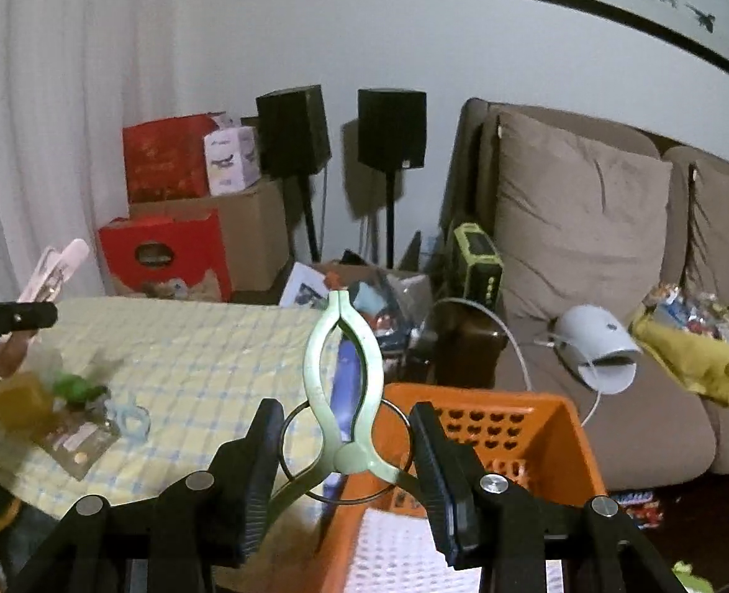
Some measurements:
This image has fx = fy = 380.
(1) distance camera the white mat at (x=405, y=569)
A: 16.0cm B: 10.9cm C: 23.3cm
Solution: C
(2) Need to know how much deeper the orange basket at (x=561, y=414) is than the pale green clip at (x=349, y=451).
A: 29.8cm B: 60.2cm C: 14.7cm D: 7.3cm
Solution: A
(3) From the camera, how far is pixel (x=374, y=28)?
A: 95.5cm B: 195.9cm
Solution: A
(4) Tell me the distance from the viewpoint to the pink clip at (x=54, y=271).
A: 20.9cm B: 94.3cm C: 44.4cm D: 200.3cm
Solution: A
